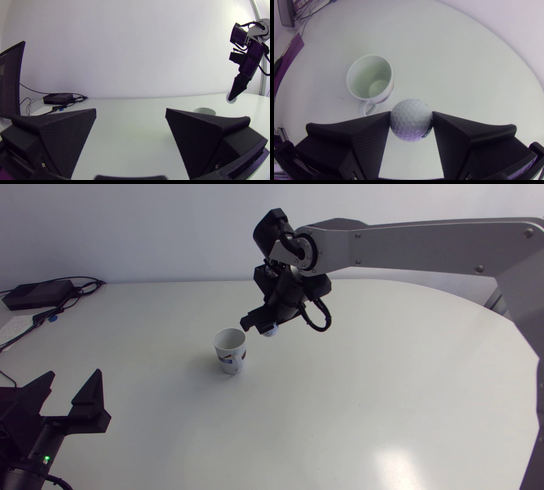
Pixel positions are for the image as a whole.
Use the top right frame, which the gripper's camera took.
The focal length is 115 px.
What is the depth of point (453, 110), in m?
0.261
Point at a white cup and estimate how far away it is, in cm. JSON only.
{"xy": [371, 79], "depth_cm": 24.8}
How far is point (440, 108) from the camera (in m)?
0.261
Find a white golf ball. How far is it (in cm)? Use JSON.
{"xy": [410, 119], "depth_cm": 11.8}
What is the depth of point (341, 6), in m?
0.422
